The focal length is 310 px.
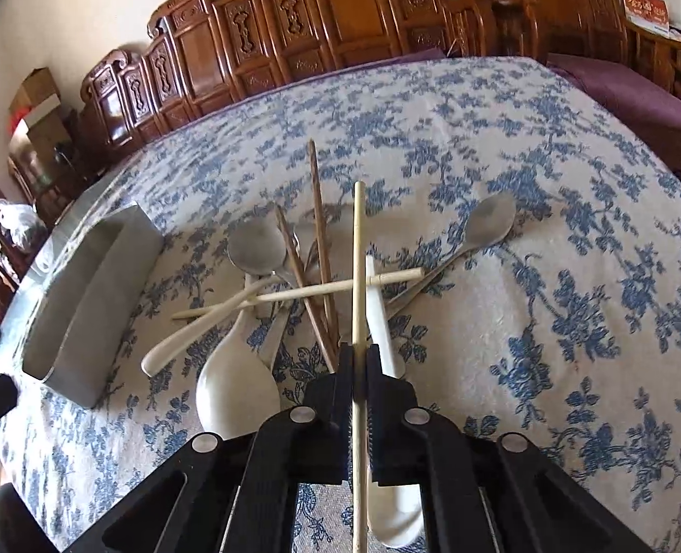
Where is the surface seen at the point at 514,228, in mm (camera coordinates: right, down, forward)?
(115, -32, 183)

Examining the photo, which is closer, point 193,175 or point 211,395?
point 211,395

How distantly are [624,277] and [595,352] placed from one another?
60 mm

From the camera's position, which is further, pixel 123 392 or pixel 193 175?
pixel 193 175

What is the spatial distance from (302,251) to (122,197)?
0.512m

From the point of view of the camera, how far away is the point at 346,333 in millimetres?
174

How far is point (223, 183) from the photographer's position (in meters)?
0.347

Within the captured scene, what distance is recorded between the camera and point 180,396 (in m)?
0.176

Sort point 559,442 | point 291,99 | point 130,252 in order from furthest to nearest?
point 291,99 → point 130,252 → point 559,442

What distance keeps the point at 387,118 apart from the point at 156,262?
1.009ft

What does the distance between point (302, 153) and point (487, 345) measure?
0.283m

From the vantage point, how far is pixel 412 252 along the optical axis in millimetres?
196

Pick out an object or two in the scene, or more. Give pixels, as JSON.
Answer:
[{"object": "pale chopstick", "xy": [359, 250]}]

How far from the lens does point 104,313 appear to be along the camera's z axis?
214 millimetres

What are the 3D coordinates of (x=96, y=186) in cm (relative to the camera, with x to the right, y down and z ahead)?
(-77.5, -28.2, 73.3)

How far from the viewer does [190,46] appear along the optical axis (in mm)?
1023

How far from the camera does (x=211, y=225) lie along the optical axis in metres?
0.294

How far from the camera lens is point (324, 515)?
11.3cm
